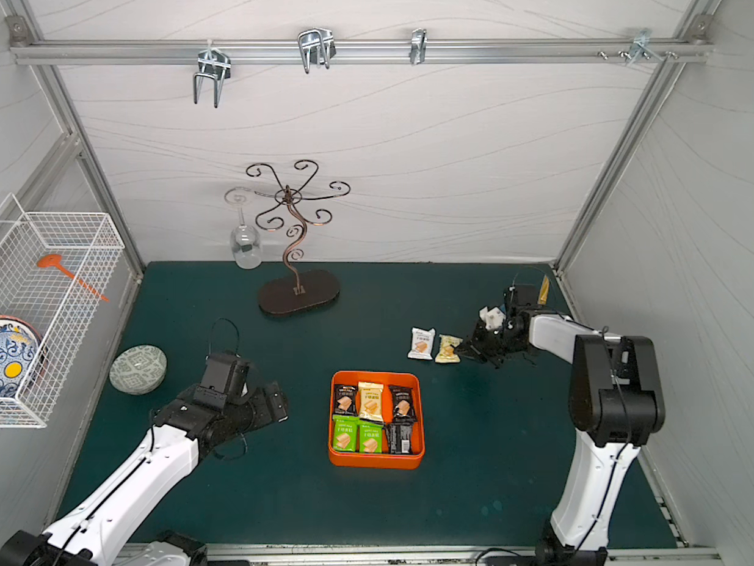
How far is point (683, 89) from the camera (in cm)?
86.4
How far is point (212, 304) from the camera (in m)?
1.151
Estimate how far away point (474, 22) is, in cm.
80.4
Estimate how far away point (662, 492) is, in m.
0.899
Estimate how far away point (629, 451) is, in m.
0.578
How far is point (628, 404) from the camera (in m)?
0.559
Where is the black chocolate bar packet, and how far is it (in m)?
(400, 429), 0.899 m
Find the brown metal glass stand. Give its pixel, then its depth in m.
(317, 291), 1.168 m
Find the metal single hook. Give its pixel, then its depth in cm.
(417, 54), 79.5 cm
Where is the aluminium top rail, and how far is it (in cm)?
(616, 49), 81.1 cm
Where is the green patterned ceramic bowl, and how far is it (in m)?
(135, 370), 1.001 m
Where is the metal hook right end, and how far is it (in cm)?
(641, 50), 78.0 cm
